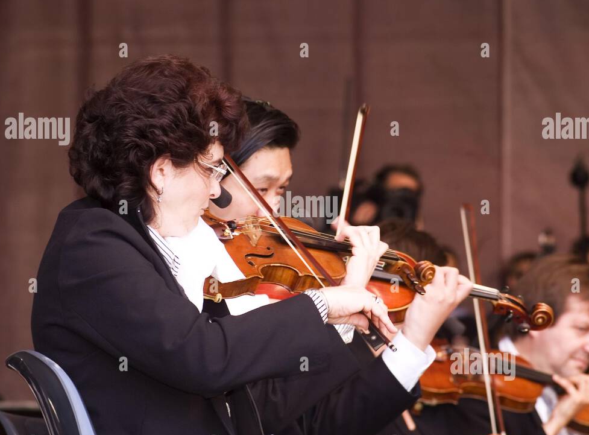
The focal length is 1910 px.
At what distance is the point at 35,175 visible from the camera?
28.1 feet

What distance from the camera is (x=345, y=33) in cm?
866

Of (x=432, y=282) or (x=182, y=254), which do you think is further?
(x=432, y=282)

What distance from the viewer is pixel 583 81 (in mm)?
8819

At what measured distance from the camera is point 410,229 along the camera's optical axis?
4.88 meters

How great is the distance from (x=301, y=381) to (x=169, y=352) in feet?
3.10

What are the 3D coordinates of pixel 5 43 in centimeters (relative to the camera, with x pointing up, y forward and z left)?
(78, 855, 129)

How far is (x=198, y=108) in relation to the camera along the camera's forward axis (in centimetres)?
311

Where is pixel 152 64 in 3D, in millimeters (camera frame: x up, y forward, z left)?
(252, 3150, 234)

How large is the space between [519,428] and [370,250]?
5.59 ft

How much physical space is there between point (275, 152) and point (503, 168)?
15.0 ft

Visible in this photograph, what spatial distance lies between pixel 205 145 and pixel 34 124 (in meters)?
5.62

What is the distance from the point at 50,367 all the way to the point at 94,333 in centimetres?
11

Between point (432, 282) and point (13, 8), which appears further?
point (13, 8)

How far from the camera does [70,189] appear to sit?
336 inches

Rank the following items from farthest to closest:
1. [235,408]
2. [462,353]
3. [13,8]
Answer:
[13,8] > [462,353] > [235,408]

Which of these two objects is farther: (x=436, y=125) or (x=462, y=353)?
(x=436, y=125)

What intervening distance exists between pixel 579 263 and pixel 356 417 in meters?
1.82

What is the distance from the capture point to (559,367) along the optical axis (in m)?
5.39

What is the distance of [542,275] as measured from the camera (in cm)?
560

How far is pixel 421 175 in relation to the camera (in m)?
8.75

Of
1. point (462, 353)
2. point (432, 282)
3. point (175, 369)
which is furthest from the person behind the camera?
point (462, 353)

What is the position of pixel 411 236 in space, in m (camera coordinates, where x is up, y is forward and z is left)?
(-0.05, 4.81, -0.29)
